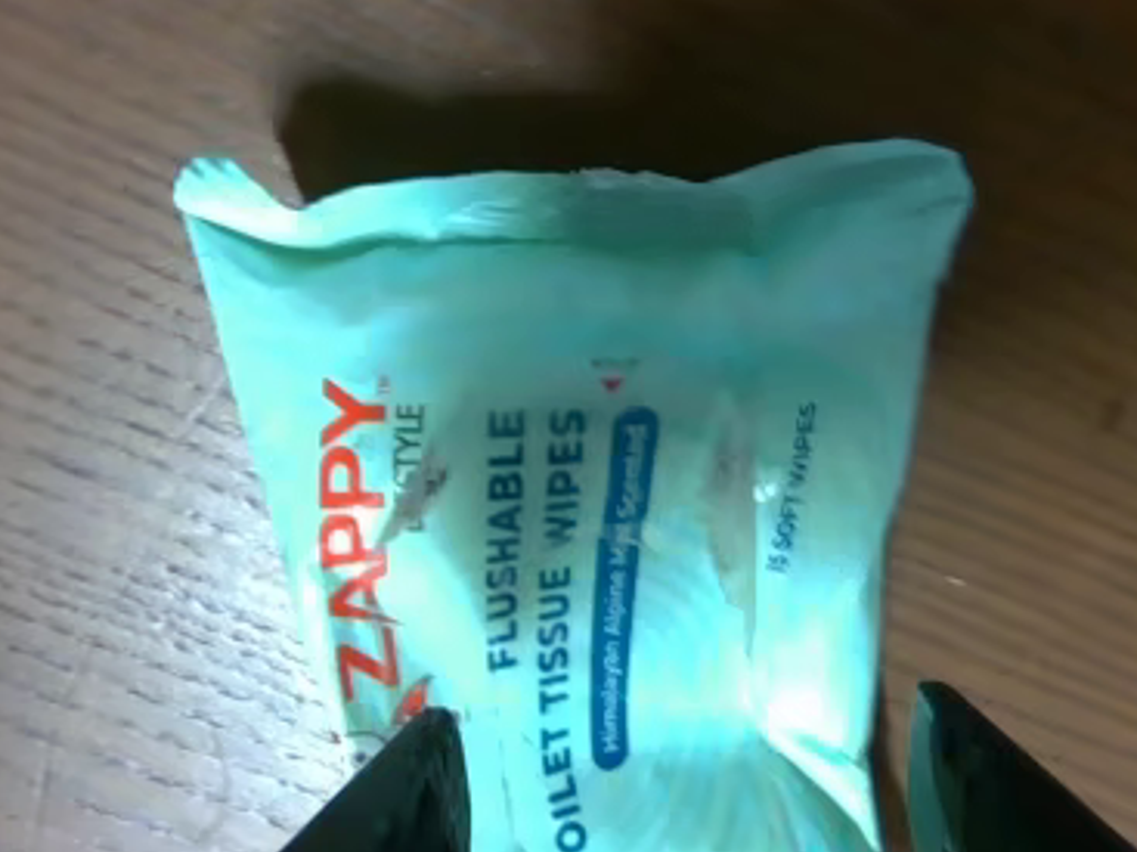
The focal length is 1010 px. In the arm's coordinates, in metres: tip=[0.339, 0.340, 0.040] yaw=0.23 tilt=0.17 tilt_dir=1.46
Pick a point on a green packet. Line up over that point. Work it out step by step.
Green packet: pixel (577, 370)
Going straight down, the gripper lands at: (652, 704)
Offset right in the image ≈ -0.008 m
Offset up in the image ≈ 0.037 m
Image right, in the arm's axes = (cos(yaw), sin(yaw)) = (cos(0.23), sin(0.23)) = (0.974, 0.228)
Image up, in the arm's axes = (-sin(yaw), cos(yaw)) = (-0.228, 0.974)
Move = offset right × image right + offset up × image up = -0.008 × (0.974, 0.228) + 0.037 × (-0.228, 0.974) = (-0.016, 0.034) m
Target = tip + move = (0.339, 0.340) + (-0.016, 0.034) = (0.323, 0.374) m
Length of the move = √((-0.016)² + 0.034²) = 0.038 m
Already lined up (within 0.02 m)? 0.038 ≥ 0.02, so no
